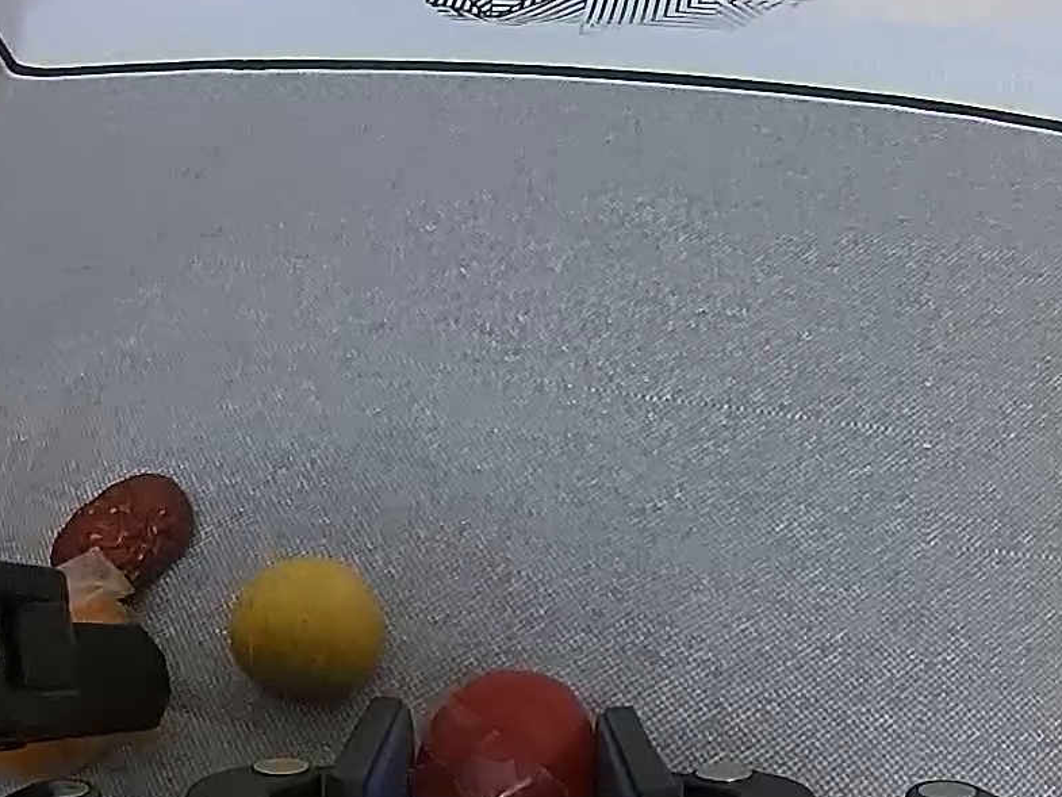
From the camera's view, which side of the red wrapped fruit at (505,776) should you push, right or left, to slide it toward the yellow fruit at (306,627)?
right

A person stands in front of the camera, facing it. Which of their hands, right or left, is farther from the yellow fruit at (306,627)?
left

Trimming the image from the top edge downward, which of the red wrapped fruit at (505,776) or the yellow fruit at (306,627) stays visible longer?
the red wrapped fruit

